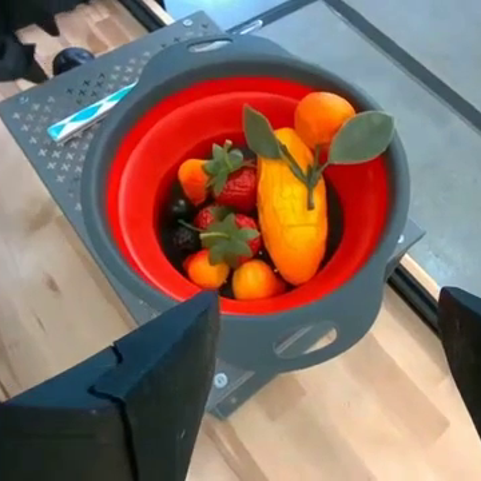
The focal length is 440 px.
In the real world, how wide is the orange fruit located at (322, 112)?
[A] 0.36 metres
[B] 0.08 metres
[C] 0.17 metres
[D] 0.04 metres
D
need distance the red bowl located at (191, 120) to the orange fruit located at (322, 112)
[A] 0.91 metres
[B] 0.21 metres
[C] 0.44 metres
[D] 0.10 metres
D
